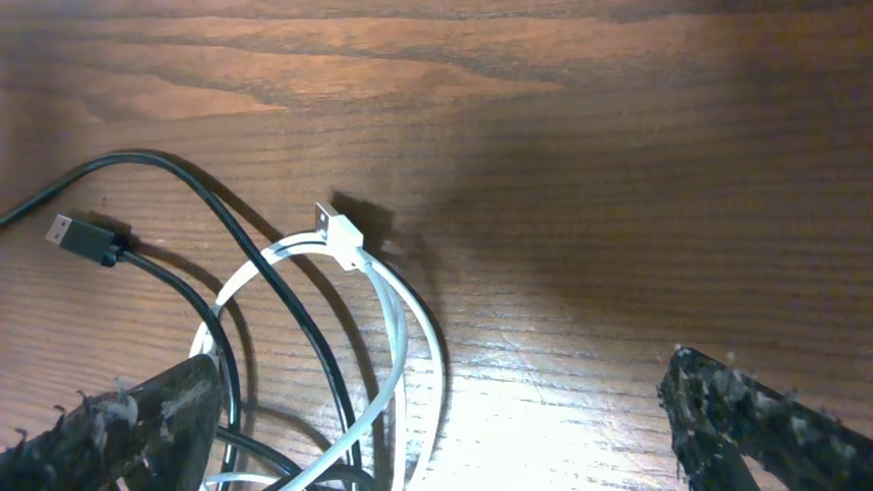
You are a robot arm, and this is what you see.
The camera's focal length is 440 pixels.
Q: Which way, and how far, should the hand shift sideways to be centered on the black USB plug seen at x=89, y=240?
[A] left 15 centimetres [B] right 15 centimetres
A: [A] left 15 centimetres
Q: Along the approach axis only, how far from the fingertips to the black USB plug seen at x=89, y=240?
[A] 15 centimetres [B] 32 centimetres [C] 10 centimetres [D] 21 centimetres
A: [C] 10 centimetres
